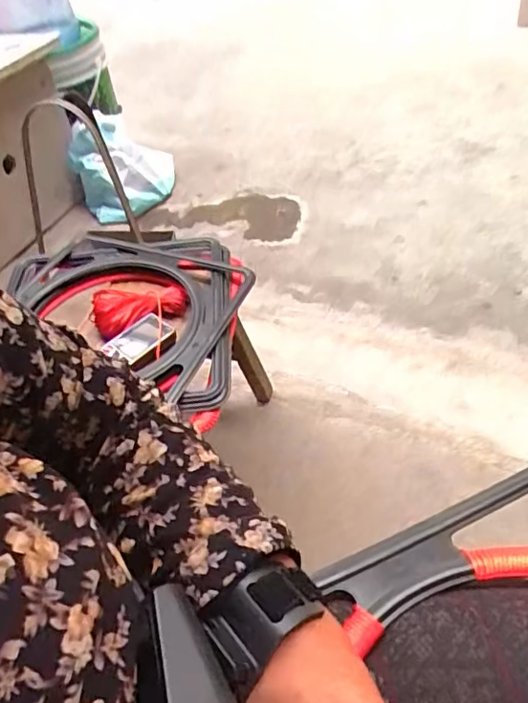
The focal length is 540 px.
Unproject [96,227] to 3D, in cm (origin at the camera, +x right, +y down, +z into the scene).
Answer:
(-47.8, -35.3, 154.6)

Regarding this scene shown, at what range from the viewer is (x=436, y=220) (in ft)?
5.181

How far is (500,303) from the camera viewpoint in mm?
1249

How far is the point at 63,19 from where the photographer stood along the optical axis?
58.65 inches

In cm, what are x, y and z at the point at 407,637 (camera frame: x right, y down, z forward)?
(7.8, 15.5, 29.3)

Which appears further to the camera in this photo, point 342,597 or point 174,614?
point 342,597

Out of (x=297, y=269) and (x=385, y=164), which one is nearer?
(x=297, y=269)

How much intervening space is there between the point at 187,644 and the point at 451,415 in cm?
91.9

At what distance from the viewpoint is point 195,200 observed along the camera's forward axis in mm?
1802

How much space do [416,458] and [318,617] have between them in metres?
0.750

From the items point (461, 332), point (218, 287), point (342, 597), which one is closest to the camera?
point (342, 597)

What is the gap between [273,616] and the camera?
246 mm

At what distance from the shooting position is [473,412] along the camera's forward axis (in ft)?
3.452

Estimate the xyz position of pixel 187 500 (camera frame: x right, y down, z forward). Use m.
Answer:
(-0.040, 0.079, 0.287)

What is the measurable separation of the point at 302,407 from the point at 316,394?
43mm

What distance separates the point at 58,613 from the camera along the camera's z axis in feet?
0.586

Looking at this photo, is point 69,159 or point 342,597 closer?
point 342,597

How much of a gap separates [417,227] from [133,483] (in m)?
1.443

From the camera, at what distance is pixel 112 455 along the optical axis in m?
0.304

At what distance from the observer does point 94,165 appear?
152.4 centimetres

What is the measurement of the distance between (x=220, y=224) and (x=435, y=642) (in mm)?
1467

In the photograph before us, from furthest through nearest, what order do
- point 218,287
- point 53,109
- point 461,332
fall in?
point 53,109 > point 461,332 > point 218,287

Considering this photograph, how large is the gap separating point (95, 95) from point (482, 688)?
1.706 meters
